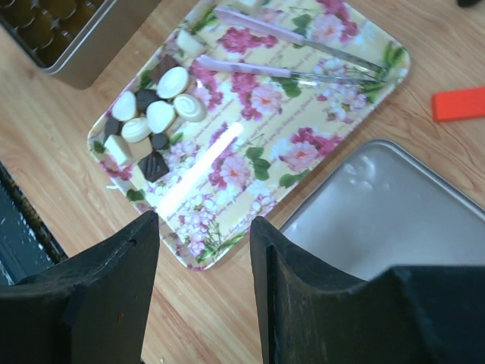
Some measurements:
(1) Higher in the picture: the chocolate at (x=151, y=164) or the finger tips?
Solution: the chocolate at (x=151, y=164)
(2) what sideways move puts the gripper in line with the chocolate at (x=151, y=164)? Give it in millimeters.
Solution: 64 millimetres left
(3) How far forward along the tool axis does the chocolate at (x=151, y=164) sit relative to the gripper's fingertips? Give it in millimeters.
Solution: 156 millimetres
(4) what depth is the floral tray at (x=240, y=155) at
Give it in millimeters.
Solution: 339 millimetres
